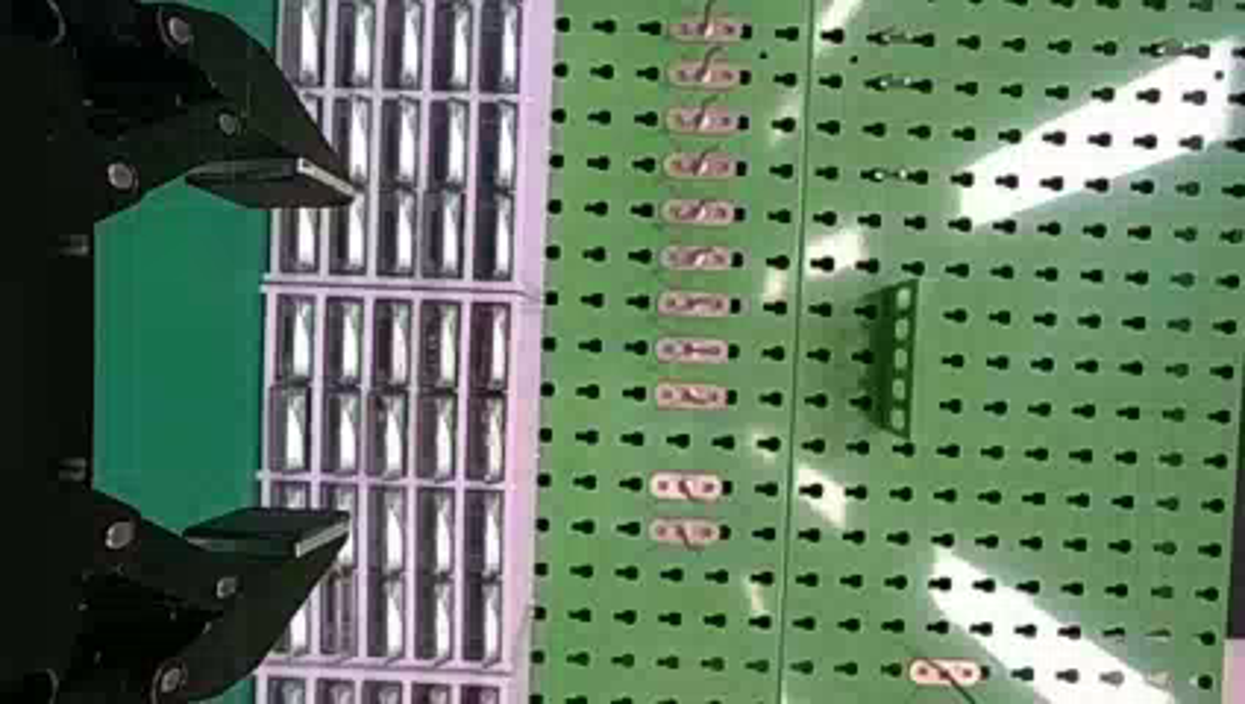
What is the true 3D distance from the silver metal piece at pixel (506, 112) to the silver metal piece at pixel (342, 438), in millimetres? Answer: 311 mm
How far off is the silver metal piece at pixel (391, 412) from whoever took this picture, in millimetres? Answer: 535 mm
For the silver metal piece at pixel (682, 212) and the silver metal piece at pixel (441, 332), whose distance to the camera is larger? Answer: the silver metal piece at pixel (682, 212)
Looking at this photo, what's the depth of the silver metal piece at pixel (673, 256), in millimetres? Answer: 691 mm
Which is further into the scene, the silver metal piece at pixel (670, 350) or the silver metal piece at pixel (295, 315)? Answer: the silver metal piece at pixel (670, 350)
